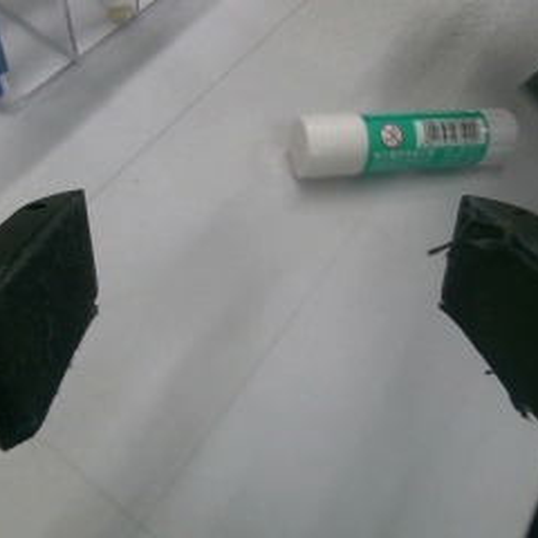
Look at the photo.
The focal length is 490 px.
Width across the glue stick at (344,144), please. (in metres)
0.023 metres

